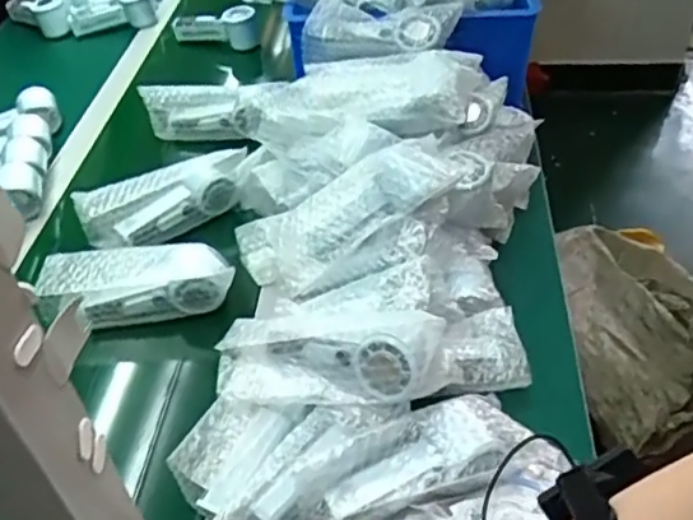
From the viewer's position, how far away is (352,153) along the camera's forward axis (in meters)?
0.767

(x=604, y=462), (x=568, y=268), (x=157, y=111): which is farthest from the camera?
(x=568, y=268)

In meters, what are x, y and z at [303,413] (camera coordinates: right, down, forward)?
(-0.038, 0.136, 0.630)

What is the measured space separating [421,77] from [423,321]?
332 millimetres

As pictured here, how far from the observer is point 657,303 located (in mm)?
1122

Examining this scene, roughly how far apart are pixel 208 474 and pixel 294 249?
24.8 cm

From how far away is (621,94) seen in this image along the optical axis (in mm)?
2291

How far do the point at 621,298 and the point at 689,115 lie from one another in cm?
140.0

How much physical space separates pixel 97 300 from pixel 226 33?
0.628 meters

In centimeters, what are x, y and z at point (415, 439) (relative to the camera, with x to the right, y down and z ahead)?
(5.8, 14.9, 59.0)

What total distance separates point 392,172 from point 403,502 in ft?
1.016

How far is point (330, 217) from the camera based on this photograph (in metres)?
0.722

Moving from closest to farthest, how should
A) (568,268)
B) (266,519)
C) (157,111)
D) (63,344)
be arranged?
(63,344)
(266,519)
(157,111)
(568,268)

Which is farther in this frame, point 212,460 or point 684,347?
point 684,347

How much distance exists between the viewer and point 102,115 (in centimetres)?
109.5

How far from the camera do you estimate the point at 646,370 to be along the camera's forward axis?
104.9 centimetres

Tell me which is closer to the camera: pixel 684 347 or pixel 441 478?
pixel 441 478

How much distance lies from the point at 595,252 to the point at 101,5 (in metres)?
0.990

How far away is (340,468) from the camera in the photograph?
578 mm

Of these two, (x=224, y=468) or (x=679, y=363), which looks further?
(x=679, y=363)

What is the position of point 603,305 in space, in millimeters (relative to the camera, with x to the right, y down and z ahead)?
(417, 73, 1151)

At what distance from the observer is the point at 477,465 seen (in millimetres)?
579

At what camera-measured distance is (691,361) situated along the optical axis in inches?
39.95
